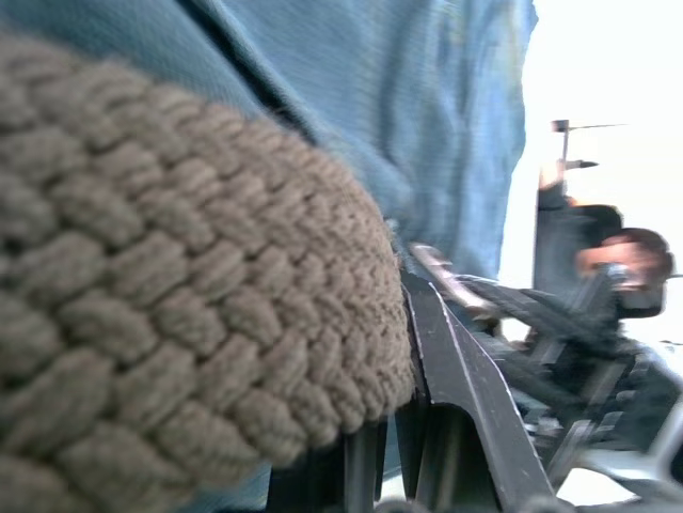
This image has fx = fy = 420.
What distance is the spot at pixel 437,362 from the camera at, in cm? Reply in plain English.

The camera is separated from the spot at pixel 437,362 by 6.4 centimetres.

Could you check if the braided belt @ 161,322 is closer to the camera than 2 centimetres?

Nope.

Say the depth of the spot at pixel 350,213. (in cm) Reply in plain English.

Looking through the camera, the spot at pixel 350,213 is about 6.6 centimetres away.

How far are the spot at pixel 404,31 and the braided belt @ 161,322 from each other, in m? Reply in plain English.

From the spot at pixel 404,31 to the braided belt @ 161,322 it is 0.175 metres.

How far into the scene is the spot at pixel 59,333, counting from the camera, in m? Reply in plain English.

The spot at pixel 59,333 sits 0.040 metres from the camera.

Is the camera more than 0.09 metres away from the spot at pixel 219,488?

Nope.

